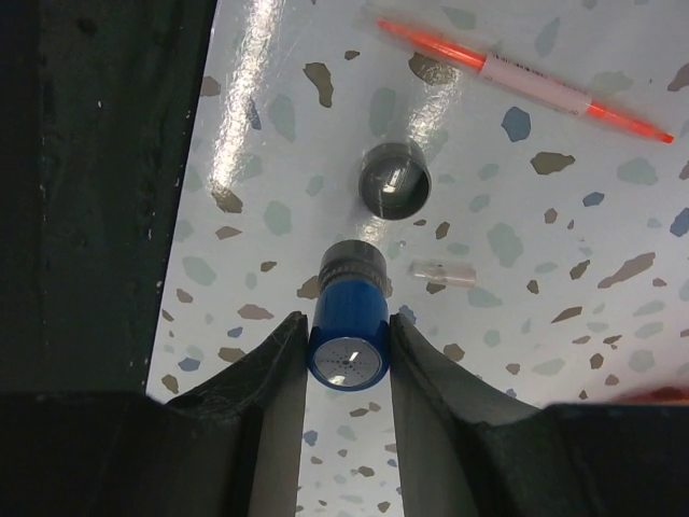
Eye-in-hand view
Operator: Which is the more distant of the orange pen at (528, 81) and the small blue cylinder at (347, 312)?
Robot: orange pen
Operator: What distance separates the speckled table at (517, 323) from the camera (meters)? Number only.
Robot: 0.250
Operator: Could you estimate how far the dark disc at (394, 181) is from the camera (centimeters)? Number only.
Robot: 19.5
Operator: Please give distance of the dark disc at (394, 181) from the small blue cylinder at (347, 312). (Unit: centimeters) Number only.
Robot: 8.4
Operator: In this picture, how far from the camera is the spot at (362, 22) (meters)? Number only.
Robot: 0.167
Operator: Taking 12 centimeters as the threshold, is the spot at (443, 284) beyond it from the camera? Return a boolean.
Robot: true
